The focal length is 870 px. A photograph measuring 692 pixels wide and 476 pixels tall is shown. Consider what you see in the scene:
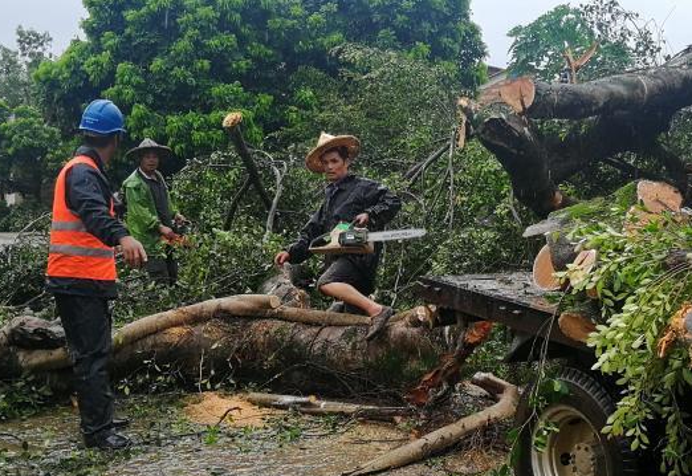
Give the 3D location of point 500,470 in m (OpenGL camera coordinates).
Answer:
(0.82, -1.23, -4.55)

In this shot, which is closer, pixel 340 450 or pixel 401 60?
pixel 340 450

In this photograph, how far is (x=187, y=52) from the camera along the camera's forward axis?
1959cm

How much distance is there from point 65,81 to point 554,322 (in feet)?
65.6

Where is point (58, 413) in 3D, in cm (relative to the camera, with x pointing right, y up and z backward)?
(-201, -124, -638)

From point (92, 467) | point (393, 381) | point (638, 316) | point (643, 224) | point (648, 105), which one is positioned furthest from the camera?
point (648, 105)

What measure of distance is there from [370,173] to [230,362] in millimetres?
3695

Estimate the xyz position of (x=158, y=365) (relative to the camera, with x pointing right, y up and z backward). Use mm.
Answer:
(-1396, -958, -6714)

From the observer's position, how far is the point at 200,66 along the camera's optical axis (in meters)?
19.5

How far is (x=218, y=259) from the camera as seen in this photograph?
7989 millimetres

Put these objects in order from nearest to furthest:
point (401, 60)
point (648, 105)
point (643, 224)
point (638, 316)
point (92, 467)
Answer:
point (638, 316)
point (643, 224)
point (92, 467)
point (648, 105)
point (401, 60)

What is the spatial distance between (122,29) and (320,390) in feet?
54.6

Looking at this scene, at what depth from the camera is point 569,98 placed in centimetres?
693

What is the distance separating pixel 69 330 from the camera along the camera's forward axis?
5.37 metres

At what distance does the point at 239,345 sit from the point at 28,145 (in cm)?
2234

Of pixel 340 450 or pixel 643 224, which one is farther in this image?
pixel 340 450

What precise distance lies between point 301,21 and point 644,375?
19.2 metres

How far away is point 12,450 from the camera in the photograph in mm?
5474

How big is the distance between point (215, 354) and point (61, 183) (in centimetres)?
194

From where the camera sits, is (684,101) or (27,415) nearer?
(27,415)

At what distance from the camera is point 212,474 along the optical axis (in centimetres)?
483

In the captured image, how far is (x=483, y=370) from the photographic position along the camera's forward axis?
6.21m

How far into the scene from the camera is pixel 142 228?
327 inches
